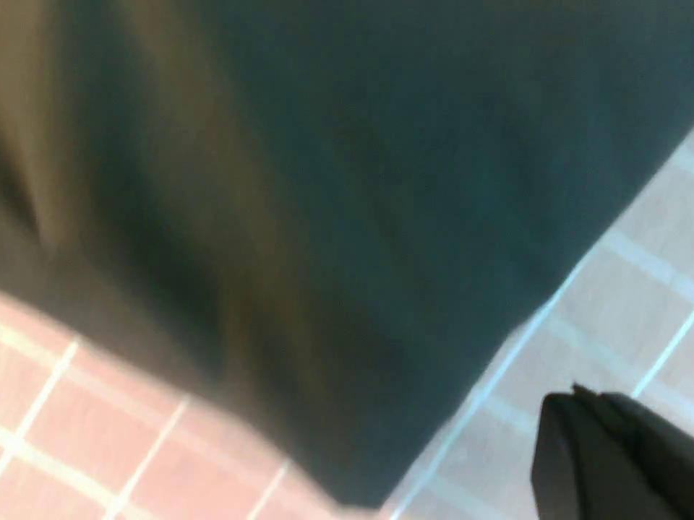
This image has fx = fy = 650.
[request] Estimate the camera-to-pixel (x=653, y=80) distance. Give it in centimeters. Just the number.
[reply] 23.0
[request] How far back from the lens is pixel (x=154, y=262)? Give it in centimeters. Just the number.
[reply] 24.0
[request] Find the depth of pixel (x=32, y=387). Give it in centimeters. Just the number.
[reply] 25.6
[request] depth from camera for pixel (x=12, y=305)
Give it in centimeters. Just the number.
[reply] 25.3
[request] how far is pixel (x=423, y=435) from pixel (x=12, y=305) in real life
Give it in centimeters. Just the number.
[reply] 16.5
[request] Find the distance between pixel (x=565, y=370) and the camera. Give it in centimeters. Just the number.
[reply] 24.9
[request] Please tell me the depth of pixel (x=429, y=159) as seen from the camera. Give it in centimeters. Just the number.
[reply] 23.5
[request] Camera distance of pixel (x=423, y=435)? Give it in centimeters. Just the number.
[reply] 25.0
